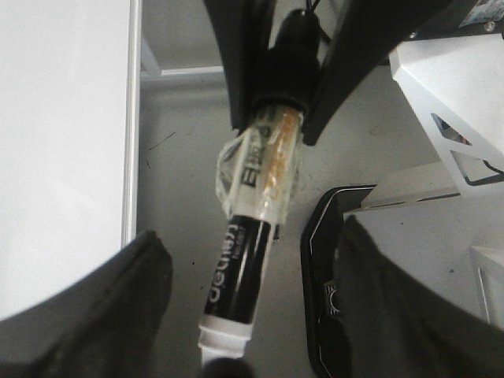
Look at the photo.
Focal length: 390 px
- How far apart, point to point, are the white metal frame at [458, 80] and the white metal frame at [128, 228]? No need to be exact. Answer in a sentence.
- The straight-line distance between the white metal frame at [458, 80] and the white metal frame at [128, 228] is 35 cm.
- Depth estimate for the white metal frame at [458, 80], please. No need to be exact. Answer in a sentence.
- Seen from the camera, the white metal frame at [458, 80] lies at a depth of 36 cm.
